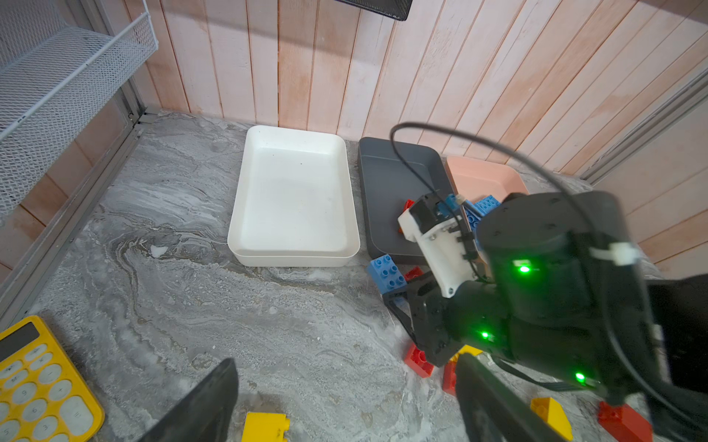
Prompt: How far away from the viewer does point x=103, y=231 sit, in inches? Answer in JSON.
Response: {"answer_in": 13.6}

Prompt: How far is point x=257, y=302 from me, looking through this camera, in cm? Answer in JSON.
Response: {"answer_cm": 33.7}

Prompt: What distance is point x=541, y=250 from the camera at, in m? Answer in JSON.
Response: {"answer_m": 0.134}

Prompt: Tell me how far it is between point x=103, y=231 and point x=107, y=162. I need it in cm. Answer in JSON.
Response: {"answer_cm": 16.7}

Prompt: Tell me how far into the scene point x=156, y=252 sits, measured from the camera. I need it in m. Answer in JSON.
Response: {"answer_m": 0.344}

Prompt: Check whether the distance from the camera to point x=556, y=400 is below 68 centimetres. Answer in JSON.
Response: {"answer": true}

